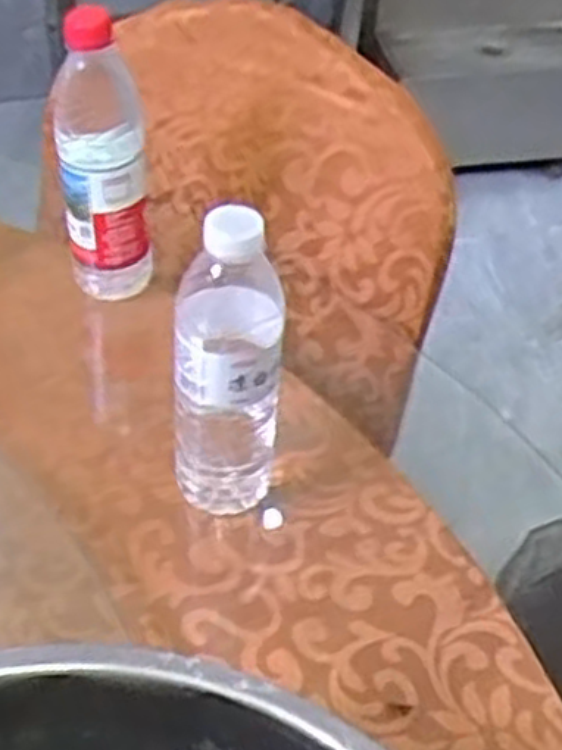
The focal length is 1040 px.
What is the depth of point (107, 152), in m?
0.74
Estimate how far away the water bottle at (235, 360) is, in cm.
62.1
